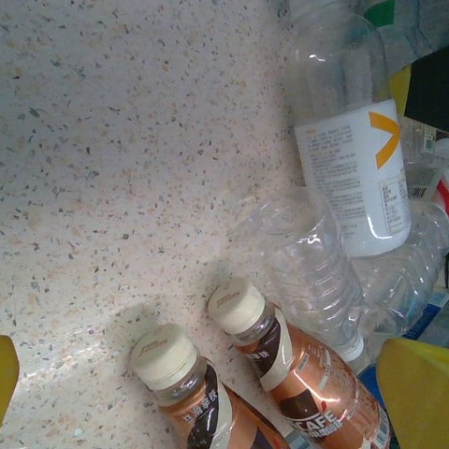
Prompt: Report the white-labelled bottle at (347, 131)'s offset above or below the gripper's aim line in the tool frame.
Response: 0.8 inches up

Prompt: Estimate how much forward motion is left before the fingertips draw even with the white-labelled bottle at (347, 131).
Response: about 6.6 inches

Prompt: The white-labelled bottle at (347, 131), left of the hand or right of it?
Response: right

